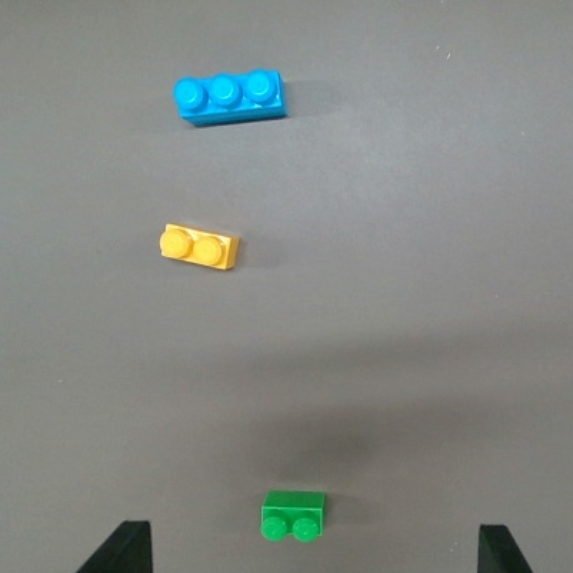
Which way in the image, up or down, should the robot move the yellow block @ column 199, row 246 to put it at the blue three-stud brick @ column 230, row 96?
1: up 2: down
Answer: 1
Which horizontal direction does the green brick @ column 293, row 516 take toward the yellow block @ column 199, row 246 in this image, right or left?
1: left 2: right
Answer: 1
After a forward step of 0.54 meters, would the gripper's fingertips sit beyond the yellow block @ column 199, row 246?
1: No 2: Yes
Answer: 2
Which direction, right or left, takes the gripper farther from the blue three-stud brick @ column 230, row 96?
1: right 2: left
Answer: 1
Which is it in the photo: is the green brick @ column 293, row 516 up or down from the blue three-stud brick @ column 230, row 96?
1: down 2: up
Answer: 1
